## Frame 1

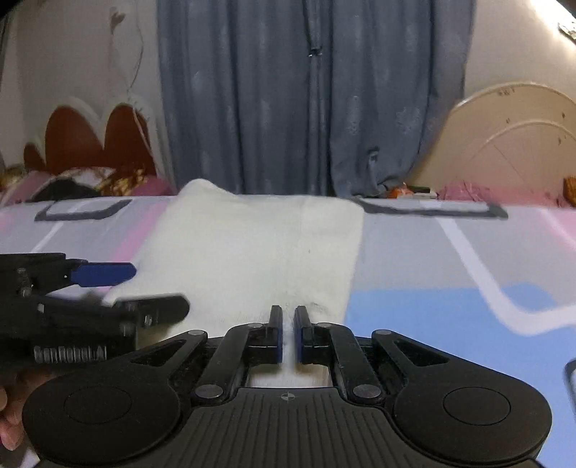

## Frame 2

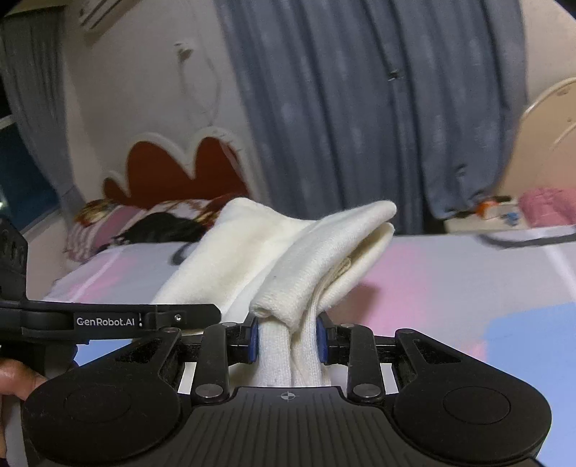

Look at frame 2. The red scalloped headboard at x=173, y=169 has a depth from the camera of 149 cm.
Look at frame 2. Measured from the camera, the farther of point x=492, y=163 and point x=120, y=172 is point x=120, y=172.
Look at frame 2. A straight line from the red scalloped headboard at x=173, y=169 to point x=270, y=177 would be 65 cm long.
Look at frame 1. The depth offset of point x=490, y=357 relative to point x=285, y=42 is -70 cm.
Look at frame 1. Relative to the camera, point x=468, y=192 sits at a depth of 107 cm.
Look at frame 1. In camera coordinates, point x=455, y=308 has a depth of 21 cm.
